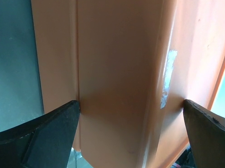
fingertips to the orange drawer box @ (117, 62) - 5.3 centimetres
